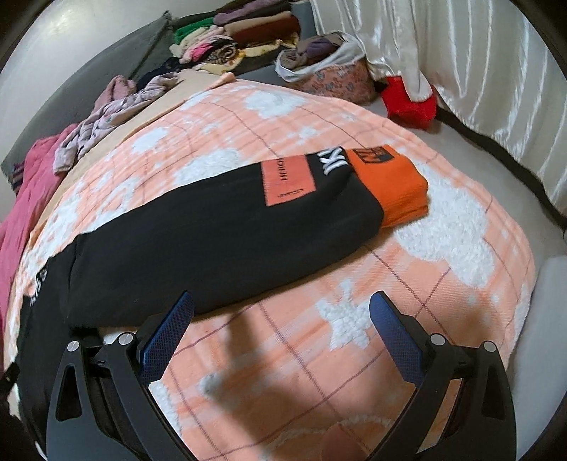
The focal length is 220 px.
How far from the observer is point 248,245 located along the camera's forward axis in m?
0.15

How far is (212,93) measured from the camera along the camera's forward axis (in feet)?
1.40

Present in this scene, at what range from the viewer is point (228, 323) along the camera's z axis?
0.416 ft

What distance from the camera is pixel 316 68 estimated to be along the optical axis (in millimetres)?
954

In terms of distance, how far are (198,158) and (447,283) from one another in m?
0.28

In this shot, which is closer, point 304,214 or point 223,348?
point 223,348

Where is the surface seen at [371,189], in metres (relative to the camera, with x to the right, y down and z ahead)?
(0.062, -0.030, 0.139)

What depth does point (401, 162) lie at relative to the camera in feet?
0.48

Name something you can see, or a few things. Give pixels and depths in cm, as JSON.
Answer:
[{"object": "orange-and-white checked blanket", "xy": [354, 284], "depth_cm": 12.8}, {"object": "orange cuff", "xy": [393, 184], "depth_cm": 13.6}]

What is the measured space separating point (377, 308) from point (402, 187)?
8.5 centimetres

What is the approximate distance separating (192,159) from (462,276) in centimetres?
29.8

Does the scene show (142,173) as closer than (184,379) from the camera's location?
No

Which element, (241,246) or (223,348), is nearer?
(223,348)

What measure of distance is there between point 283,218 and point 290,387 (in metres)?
0.11

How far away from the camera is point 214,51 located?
993 mm

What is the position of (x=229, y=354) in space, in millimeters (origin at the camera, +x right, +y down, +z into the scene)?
(-32, 73, 115)

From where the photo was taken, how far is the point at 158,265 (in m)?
0.15

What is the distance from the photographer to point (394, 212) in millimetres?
132
